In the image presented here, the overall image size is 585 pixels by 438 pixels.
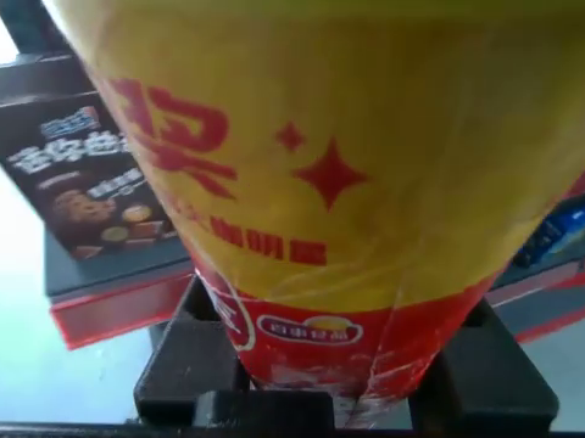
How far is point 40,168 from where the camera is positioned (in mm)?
184

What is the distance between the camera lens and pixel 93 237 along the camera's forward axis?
9.27 inches

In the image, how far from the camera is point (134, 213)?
23.1 centimetres

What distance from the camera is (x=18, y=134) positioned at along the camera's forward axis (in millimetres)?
166

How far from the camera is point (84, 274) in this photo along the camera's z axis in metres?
0.27

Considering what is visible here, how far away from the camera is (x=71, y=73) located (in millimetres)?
172

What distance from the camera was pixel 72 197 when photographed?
205mm

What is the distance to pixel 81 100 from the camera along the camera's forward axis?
167 mm

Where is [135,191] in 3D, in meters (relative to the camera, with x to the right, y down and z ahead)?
(-0.084, -0.015, 0.217)

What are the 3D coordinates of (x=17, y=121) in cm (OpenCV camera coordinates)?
(-11.2, -4.0, 16.3)

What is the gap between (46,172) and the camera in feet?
0.61
